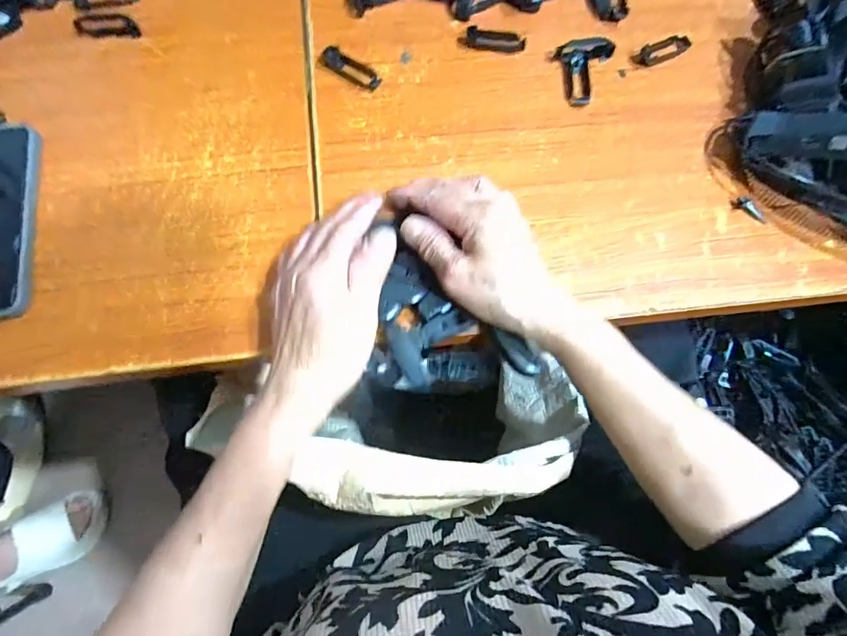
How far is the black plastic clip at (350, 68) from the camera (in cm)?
40.0
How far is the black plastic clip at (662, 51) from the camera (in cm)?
42.7
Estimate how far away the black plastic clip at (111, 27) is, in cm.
41.2
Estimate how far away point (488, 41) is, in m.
0.415
